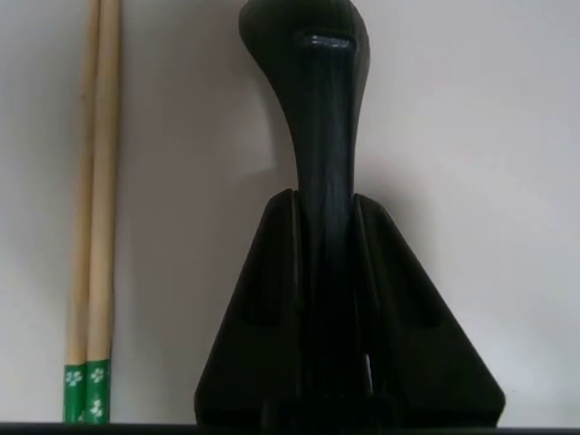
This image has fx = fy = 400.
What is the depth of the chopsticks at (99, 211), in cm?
14.1
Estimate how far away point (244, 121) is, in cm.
15.2
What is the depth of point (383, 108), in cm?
15.5
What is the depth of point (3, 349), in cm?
14.4
